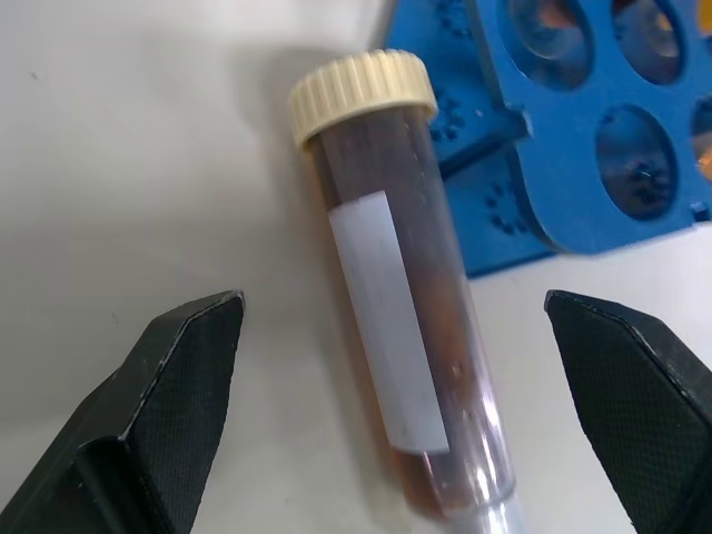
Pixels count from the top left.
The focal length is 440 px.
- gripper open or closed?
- open
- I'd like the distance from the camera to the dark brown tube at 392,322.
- 10.5 centimetres.
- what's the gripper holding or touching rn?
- nothing
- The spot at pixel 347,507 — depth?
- 11.6 centimetres.
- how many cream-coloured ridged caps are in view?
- one
